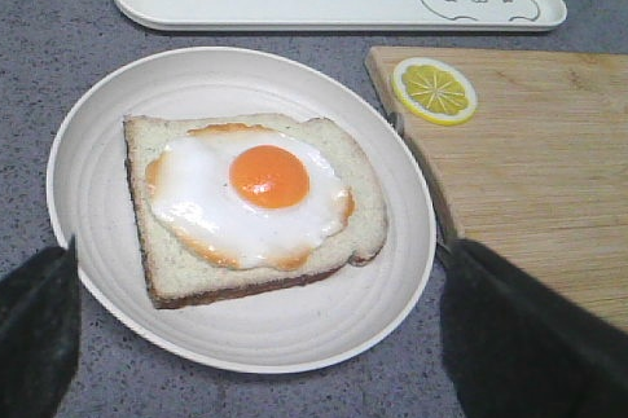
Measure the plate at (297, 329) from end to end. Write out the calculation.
True size ≈ 19.5 cm
Edges: (64, 121), (417, 298)
Size in the image = √((417 − 64)² + (298 − 121)²) = 395 px
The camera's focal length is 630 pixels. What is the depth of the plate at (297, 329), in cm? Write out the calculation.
Depth = focal length × true size ÷ size in the image = 630 × 19.5 ÷ 395 = 31.1 cm
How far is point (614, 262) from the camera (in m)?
0.37
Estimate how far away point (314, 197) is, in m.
0.33
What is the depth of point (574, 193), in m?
0.40
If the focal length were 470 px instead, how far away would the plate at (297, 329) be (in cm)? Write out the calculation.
Depth = focal length × true size ÷ size in the image = 470 × 19.5 ÷ 395 = 23.2 cm
